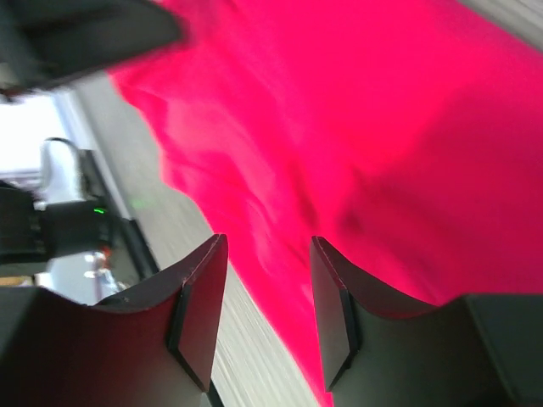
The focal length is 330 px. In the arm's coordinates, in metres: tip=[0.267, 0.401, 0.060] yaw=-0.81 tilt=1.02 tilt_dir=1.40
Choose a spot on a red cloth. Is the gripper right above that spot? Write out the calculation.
Red cloth: pixel (372, 126)
Going straight down, the gripper lands at: (319, 230)
Offset right in the picture ≈ 0.031 m
Offset up in the picture ≈ 0.052 m
Picture right, in the arm's axes = (cos(yaw), sin(yaw)) = (cos(-0.81), sin(-0.81)) = (0.689, -0.724)
Picture up, in the arm's axes = (-sin(yaw), cos(yaw)) = (0.724, 0.689)
Move = offset right · picture right + offset up · picture up = 0.031 · (0.689, -0.724) + 0.052 · (0.724, 0.689) = (0.059, 0.013) m
Goal = tip + move = (0.267, 0.401) + (0.059, 0.013) = (0.326, 0.414) m
Length of the move = √(0.059² + 0.013²) = 0.060 m
Lined up (within 0.02 m)? 0.060 ≥ 0.02, so no
